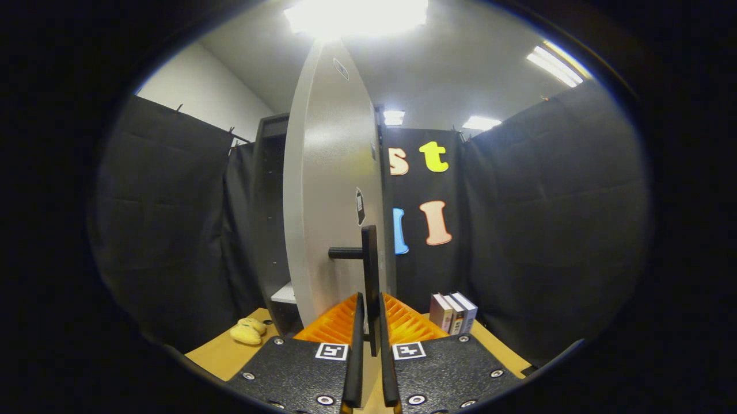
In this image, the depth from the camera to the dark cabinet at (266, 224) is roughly 0.555 m.
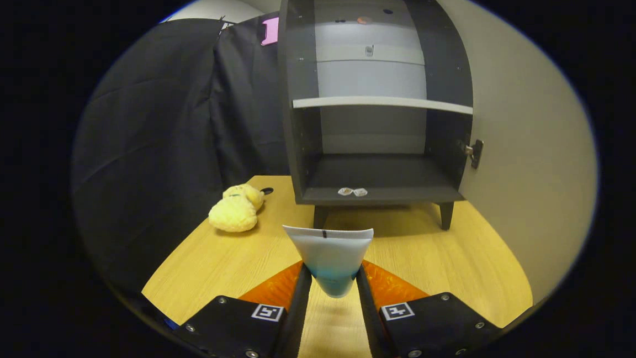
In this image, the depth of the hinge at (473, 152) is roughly 0.219 m.
